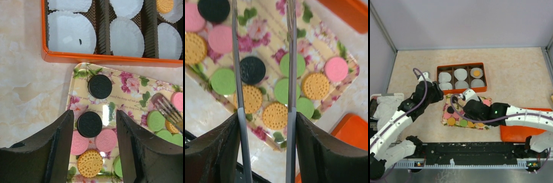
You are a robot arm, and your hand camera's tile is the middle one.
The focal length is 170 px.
How far must the jaws travel forward to reach the level of the black cookie at pixel column 252, row 70? Give it in millimeters. Just the number.
121
What's the sideways correction so the jaws line up with the black cookie at pixel column 252, row 70? Give it in millimeters. Just the number. Count right as positive.
-29
